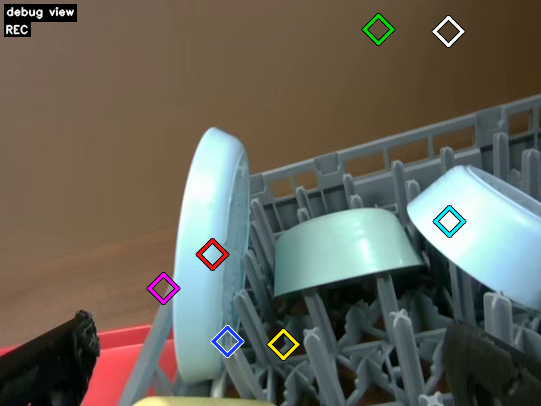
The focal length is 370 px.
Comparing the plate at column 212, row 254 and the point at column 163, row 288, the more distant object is the point at column 163, row 288.
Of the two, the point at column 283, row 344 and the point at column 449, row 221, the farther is the point at column 283, row 344.
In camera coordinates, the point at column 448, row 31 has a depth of 0.521 m.
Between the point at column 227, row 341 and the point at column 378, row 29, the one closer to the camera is the point at column 227, row 341.
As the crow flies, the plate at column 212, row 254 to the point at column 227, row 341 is 0.070 m.
